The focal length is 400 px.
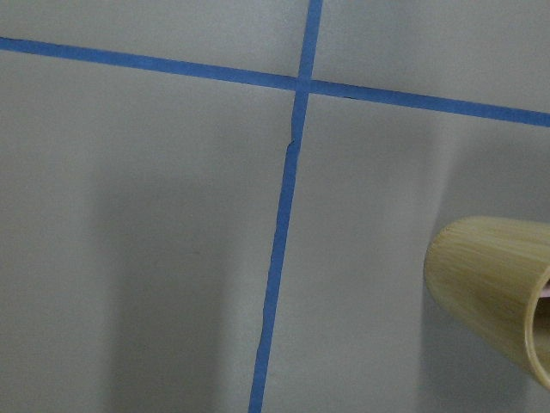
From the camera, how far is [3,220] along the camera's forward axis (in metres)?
0.309

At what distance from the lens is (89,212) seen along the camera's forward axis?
0.308 m

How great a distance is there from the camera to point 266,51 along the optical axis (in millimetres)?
301

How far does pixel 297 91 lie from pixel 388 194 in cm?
10.5

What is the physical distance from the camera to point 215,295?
31.1 cm

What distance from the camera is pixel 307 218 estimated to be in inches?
12.09

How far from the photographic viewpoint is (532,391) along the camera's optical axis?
31.2 cm

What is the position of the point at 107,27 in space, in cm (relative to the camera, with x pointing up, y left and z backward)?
(13.5, 12.8, -30.1)

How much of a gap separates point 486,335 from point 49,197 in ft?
1.042

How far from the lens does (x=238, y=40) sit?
301 mm

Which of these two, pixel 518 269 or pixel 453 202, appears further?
pixel 453 202

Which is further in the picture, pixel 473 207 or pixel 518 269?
pixel 473 207

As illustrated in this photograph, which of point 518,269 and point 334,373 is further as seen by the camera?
point 334,373

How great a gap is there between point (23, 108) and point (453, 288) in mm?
339

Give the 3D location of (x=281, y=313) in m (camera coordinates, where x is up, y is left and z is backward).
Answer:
(-0.085, -0.004, -0.311)

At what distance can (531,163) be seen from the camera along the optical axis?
0.303 metres

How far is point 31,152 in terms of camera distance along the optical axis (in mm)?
306

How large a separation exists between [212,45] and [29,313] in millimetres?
254

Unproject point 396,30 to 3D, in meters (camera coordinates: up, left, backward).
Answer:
(0.132, -0.091, -0.299)

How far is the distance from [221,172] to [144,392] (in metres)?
0.185

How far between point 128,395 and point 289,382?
12.8cm
